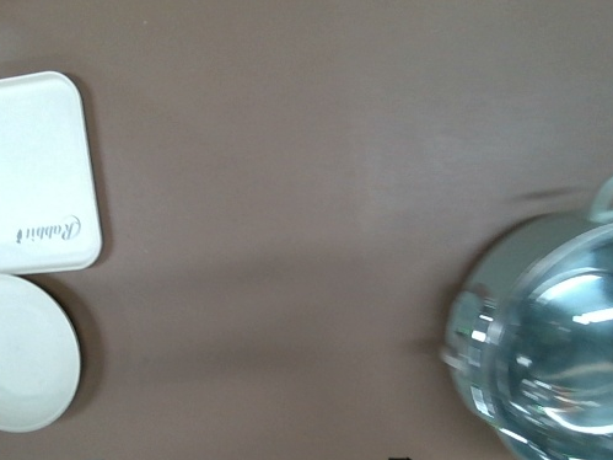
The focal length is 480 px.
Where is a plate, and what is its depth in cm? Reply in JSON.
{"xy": [4, 341], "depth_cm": 59.6}
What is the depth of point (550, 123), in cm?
45.6
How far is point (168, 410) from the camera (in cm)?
57.7
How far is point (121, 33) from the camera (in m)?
0.510
